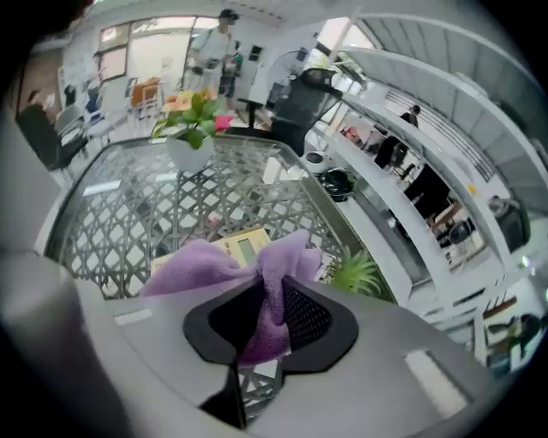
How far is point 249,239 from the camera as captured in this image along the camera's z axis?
6.41 inches

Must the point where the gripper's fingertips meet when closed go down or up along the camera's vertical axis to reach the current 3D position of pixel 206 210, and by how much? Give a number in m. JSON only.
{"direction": "up", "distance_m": 0.059}

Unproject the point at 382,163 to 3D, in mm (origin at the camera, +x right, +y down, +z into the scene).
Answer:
(2033, -963, 1935)

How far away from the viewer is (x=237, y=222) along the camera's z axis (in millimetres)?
209

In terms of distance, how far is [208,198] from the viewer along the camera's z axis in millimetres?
219

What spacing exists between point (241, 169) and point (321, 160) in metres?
1.144

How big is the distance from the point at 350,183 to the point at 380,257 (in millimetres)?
711

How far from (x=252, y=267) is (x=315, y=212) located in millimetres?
210

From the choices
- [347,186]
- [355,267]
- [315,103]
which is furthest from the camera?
[347,186]

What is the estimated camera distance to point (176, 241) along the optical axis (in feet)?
0.510

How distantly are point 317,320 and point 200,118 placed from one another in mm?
265

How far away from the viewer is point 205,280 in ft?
0.347

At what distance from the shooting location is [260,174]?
1.017ft

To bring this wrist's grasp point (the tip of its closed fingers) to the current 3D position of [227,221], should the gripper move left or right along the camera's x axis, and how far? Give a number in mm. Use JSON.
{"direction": "left", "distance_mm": 71}

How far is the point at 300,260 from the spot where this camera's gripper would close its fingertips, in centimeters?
3.5

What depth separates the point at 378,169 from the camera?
95.2 cm

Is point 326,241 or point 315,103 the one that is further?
point 315,103

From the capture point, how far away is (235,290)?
75 millimetres

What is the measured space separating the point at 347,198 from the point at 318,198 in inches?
43.08

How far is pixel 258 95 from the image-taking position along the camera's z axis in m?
2.822

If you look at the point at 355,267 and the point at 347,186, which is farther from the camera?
the point at 347,186

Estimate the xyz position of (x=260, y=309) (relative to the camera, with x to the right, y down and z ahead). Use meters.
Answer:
(-0.012, 0.077, 0.091)

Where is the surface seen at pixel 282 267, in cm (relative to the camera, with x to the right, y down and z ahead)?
(0.6, 4.4, 10.3)

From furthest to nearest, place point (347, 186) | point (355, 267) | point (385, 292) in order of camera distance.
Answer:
point (347, 186)
point (385, 292)
point (355, 267)

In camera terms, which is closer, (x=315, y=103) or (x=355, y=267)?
(x=355, y=267)

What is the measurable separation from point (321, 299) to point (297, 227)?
0.588 ft

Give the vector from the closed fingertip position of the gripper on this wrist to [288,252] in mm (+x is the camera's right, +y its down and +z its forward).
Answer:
(19, -19, 5)
